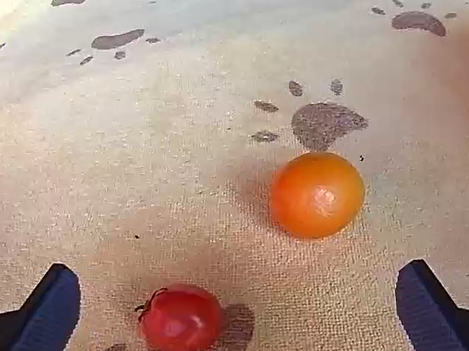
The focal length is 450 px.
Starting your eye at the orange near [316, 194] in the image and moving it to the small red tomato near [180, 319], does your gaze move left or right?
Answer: Left
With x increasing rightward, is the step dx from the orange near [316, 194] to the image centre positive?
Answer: No
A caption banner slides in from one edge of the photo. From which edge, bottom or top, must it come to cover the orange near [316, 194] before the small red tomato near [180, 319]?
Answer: Top
